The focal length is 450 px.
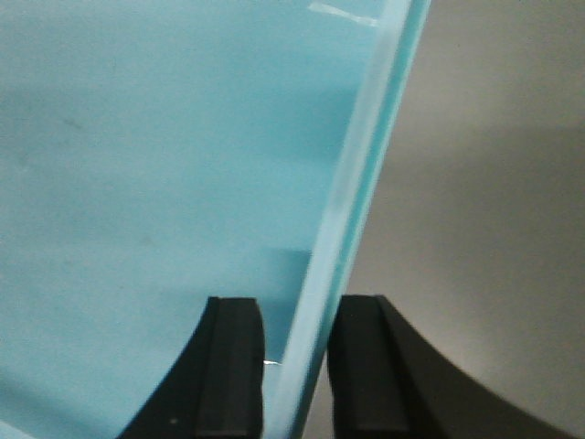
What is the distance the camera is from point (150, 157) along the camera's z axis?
213mm

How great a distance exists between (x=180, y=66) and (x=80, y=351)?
0.469 ft

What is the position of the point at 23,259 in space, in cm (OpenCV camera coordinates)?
(-13.2, 2.7, 22.3)

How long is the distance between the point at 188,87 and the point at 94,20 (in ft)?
0.190

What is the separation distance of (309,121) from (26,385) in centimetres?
19.0

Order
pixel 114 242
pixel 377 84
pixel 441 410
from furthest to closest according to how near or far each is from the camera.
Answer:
pixel 114 242
pixel 377 84
pixel 441 410

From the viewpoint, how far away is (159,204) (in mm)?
212

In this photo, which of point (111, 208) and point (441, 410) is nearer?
point (441, 410)

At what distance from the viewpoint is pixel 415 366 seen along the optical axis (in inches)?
3.18

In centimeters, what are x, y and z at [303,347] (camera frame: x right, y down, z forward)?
(0.3, 3.4, 10.8)

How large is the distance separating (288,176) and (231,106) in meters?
0.042

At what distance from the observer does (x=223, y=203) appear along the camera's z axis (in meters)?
0.213

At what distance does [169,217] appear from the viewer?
21.2 cm

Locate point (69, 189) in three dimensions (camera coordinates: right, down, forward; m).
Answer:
(-0.107, -0.007, 0.218)

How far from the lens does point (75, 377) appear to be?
0.217m

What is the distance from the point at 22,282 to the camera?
223 millimetres

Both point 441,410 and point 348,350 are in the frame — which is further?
point 348,350

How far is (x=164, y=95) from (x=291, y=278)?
0.346ft

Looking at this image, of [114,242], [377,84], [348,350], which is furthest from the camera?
[114,242]

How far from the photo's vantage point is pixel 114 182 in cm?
21.4

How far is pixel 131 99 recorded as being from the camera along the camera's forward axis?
8.45 inches

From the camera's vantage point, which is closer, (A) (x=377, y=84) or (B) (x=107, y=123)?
(A) (x=377, y=84)

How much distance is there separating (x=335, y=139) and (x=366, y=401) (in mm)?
165
